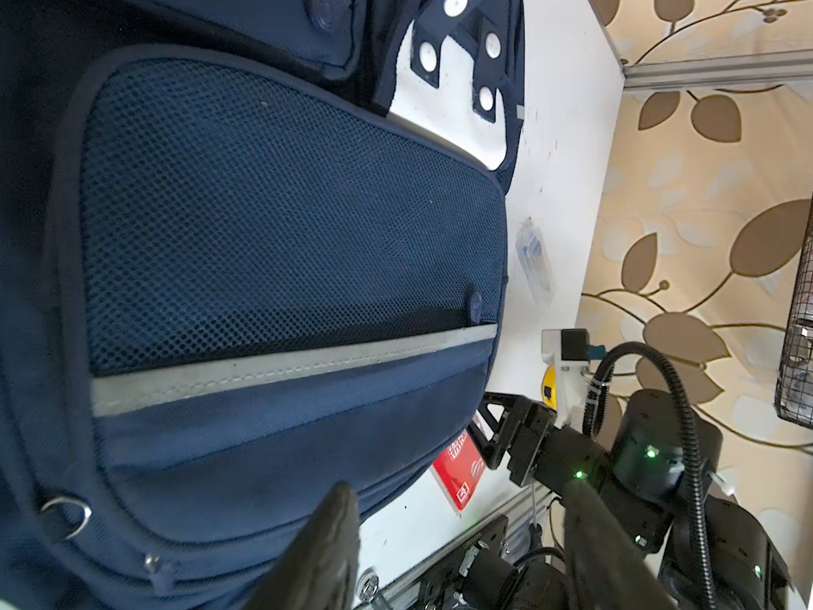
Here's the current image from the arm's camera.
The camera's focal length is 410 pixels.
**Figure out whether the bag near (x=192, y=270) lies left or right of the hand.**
Going by the photo, left.

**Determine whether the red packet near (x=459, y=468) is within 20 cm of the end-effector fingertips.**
no

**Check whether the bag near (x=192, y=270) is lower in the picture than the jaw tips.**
No.

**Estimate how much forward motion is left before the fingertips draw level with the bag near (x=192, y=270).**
5.6 cm in the pointing direction.

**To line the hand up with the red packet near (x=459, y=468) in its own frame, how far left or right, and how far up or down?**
It's 0.2 cm to the left and 31.8 cm down.

